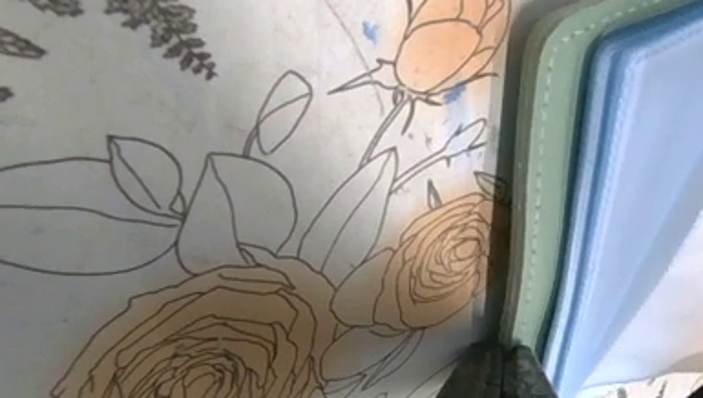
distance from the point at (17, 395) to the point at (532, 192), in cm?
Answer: 7.4 centimeters
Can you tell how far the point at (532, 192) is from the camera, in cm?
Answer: 12.1 centimeters
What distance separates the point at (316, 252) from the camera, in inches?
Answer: 4.3 inches
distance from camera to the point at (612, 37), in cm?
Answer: 11.2 centimeters
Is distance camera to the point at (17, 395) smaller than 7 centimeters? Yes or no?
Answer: no
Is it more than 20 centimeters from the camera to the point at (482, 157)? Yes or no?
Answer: no
